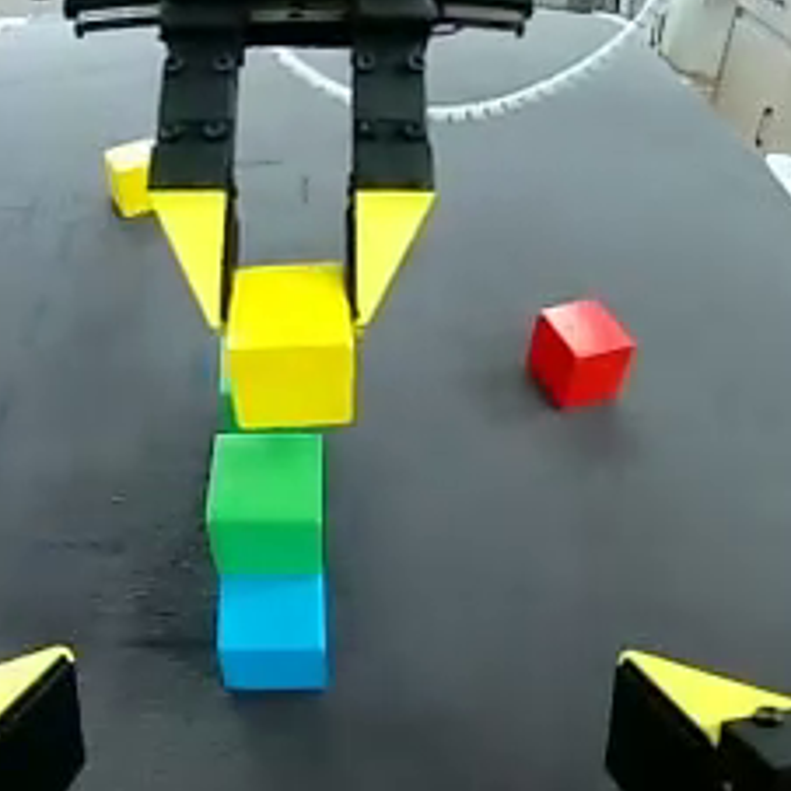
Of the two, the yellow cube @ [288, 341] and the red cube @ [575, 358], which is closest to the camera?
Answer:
yellow cube
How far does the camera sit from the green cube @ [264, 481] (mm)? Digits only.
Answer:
199
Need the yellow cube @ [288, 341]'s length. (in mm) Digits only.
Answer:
43
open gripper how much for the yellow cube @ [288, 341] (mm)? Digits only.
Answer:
31
